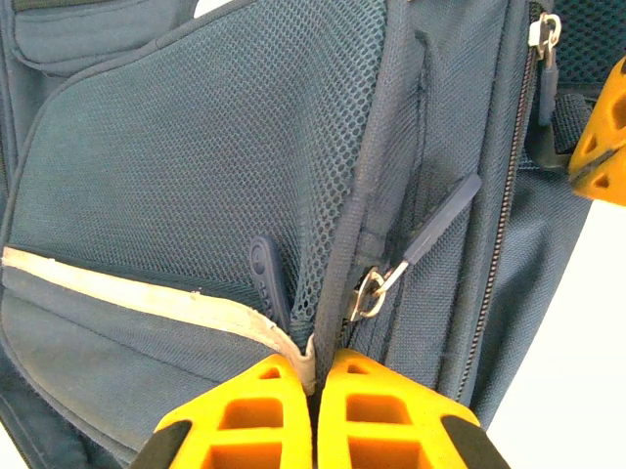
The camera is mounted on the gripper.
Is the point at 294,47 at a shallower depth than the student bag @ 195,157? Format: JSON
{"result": true}
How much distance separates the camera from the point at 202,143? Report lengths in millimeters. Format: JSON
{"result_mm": 121}
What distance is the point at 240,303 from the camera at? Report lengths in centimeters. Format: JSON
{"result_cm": 9.3}
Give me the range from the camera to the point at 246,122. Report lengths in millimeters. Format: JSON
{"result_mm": 111}
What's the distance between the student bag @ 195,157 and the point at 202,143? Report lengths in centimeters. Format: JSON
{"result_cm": 0.5}
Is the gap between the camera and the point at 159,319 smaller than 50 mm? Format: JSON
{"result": false}
